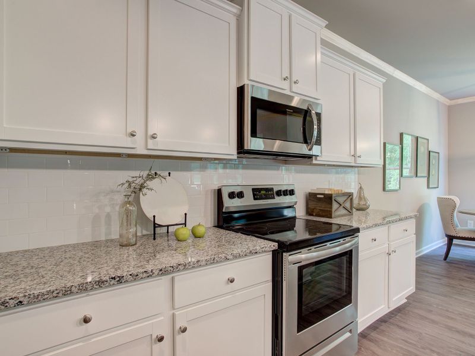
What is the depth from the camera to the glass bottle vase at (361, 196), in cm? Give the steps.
Edge pixels: (360, 183), (354, 209)
Actual span across the line of sight ≈ 27.3 cm
Span in pixels = sqrt((360 - 354)^2 + (209 - 183)^2) = 27 px
Focal length ≈ 280 px
Depth = focal length * actual span / span in pixels = 280 * 27.3 / 27 = 283.1 cm
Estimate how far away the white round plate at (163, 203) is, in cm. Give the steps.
Edge pixels: (139, 200), (188, 200)
Actual span across the line of sight ≈ 29.5 cm
Span in pixels = 188 - 139 = 49 px
Depth = focal length * actual span / span in pixels = 280 * 29.5 / 49 = 168.6 cm
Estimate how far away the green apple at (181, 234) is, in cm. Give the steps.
Edge pixels: (174, 234), (190, 234)
Actual span across the line of sight ≈ 8.8 cm
Span in pixels = 190 - 174 = 16 px
Depth = focal length * actual span / span in pixels = 280 * 8.8 / 16 = 154.0 cm
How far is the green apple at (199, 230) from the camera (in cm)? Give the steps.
Edge pixels: (191, 230), (206, 230)
Actual span across the line of sight ≈ 8.7 cm
Span in pixels = 206 - 191 = 15 px
Depth = focal length * actual span / span in pixels = 280 * 8.7 / 15 = 162.4 cm
